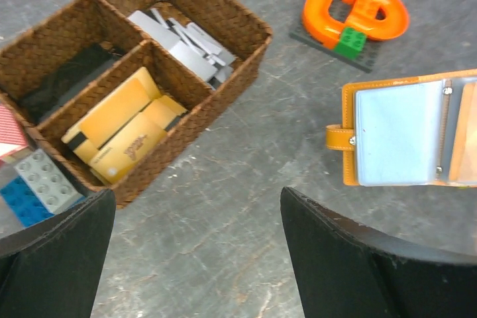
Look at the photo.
If the camera swivels sideways, in which direction, right or left, does the mustard-orange bifold card holder near 403,138 get centred before it is lost?
Answer: right
Drag the mustard-orange bifold card holder near 403,138 horizontally toward the nearest side edge of the frame. Which of its sides is at the back, left or right?
Answer: left
If this photo were rotated 90 degrees counterclockwise, would the green brick near 349,48 end up nearer the top or bottom?
Answer: top
